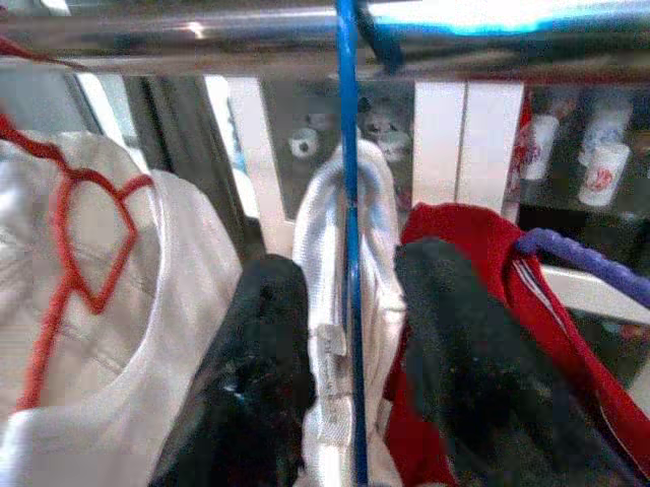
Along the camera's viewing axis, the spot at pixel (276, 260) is 3.9 in out.
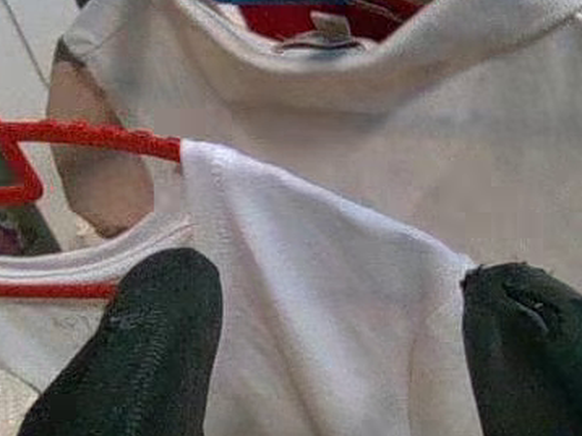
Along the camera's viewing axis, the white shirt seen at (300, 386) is 8.9 in out.
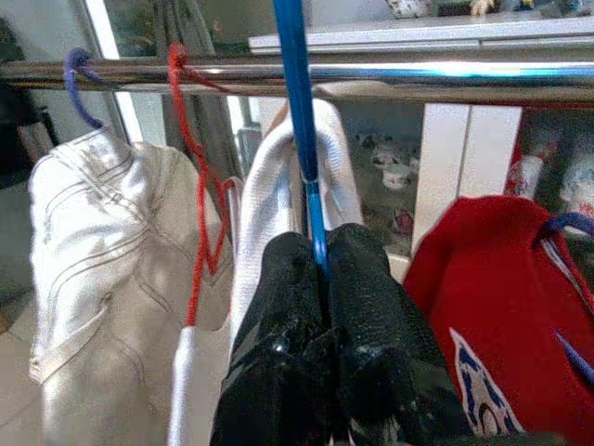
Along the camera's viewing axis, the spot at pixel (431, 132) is 21.7 in out.
